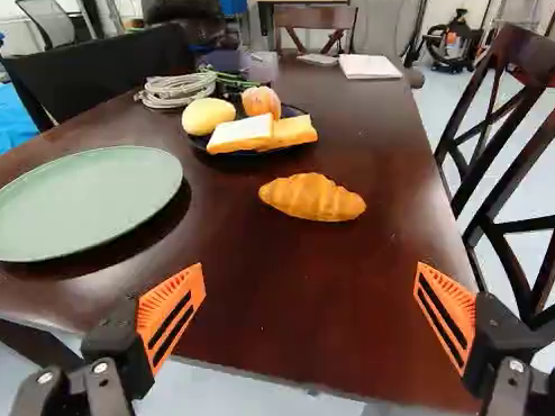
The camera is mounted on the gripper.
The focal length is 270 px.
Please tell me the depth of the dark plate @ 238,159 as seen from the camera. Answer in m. About 0.462 m.
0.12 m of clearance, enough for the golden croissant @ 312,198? Yes.
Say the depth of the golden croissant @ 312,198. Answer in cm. Depth: 33.2 cm.
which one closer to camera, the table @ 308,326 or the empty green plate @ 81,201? Closer: the table
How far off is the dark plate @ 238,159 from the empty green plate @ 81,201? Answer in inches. I'd say 9.0 in.
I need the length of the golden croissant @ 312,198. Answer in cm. Looks like 13.9 cm.
